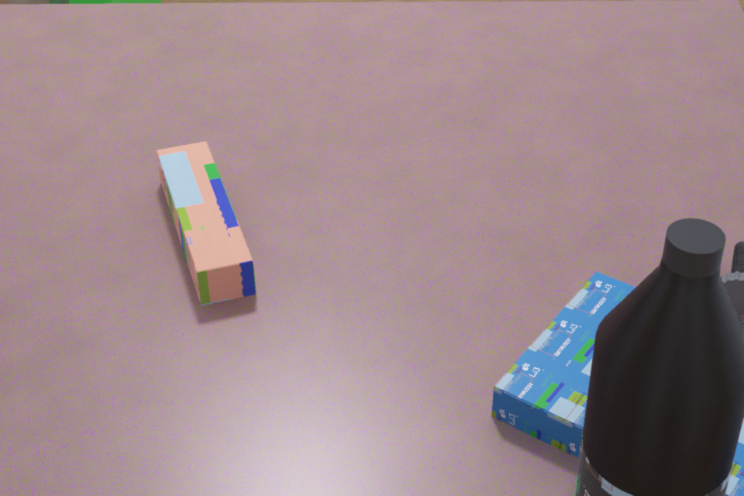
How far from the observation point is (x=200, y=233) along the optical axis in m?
1.104

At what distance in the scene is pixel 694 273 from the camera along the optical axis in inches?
25.49

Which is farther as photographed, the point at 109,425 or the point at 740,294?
the point at 740,294

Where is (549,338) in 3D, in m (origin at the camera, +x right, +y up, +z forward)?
(0.141, -0.071, 1.002)

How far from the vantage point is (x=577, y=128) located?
129.8 cm

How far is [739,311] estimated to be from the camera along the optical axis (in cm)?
106.6

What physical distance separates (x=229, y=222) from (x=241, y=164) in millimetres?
151

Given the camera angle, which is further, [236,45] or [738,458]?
[236,45]

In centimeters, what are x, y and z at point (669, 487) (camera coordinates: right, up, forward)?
(16.6, -13.4, 70.6)

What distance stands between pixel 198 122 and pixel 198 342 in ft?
1.117

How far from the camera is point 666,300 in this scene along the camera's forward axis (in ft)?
2.165

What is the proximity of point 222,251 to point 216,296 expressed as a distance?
0.039m

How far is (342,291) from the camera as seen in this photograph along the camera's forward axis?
1.100 m

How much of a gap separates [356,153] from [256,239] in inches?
6.46

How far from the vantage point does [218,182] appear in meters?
1.164

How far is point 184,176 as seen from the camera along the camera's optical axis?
1173 mm

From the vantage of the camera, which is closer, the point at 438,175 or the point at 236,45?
the point at 438,175
